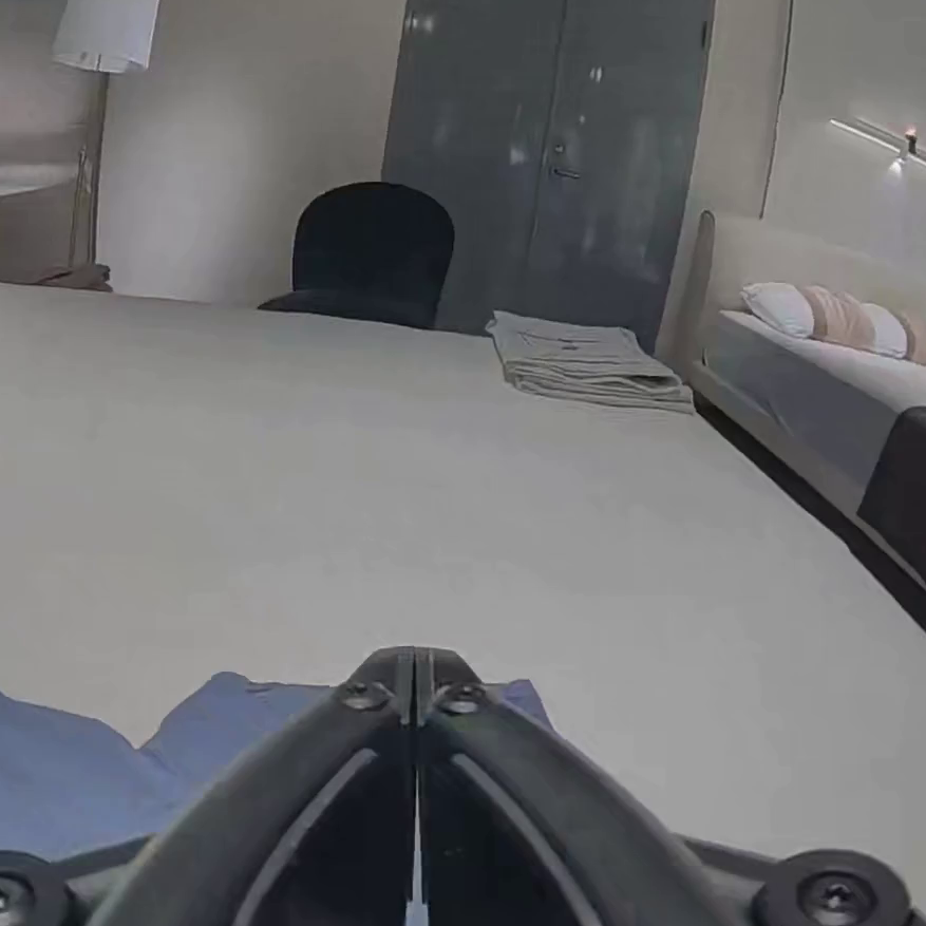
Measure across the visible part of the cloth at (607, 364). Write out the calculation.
Real size ≈ 29.8 cm
Edges: (497, 350), (674, 374)
Size in pixels = √((674 − 497)² + (374 − 350)²) = 179 px
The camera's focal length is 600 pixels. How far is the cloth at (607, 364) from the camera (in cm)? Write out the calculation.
Distance = focal length × real size ÷ size in pixels = 600 × 29.8 ÷ 179 = 99.9 cm
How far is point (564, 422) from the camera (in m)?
0.787
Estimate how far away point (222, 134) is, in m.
2.388
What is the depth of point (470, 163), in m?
2.533
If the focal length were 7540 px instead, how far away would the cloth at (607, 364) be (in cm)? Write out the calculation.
Distance = focal length × real size ÷ size in pixels = 7540 × 29.8 ÷ 179 = 1255.3 cm
